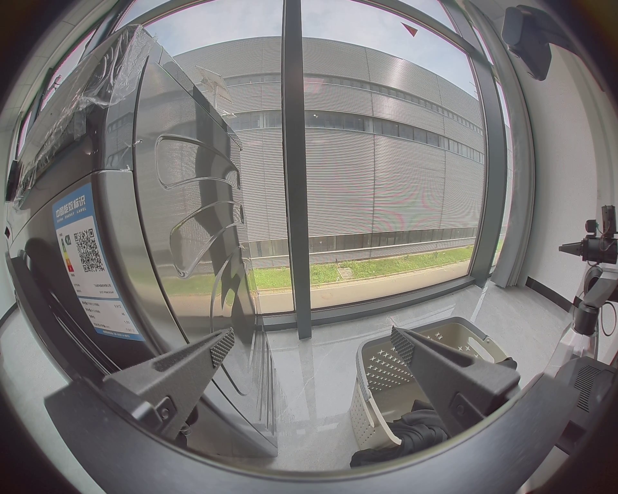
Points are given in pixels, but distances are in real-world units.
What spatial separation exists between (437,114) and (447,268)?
1055mm

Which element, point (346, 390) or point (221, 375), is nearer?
point (221, 375)

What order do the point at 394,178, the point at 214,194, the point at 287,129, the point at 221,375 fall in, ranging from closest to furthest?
the point at 221,375
the point at 214,194
the point at 287,129
the point at 394,178

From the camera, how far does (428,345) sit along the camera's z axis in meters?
0.068

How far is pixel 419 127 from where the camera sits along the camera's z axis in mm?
679

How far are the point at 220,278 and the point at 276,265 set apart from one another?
56.4 centimetres

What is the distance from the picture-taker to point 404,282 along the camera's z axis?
39.02 inches

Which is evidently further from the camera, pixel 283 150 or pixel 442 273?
pixel 442 273

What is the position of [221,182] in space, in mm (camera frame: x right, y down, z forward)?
(-147, -109, 255)

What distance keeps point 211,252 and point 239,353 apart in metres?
0.187

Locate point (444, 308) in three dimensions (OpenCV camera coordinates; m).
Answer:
(0.890, 0.407, 0.867)

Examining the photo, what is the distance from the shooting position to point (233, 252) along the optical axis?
303 mm

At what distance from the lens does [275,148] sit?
0.630 metres

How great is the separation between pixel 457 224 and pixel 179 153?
1.422 meters

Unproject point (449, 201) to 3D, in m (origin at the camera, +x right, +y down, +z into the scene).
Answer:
(0.907, -0.288, 0.858)

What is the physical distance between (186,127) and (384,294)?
3.765 ft

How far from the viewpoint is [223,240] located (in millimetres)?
256

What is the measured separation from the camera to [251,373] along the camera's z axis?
288 millimetres

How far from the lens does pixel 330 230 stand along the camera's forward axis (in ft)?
2.601

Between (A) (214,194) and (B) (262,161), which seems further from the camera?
(B) (262,161)

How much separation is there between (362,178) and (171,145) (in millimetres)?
764

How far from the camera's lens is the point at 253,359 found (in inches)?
12.89

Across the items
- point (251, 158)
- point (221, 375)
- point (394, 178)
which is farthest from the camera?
point (394, 178)
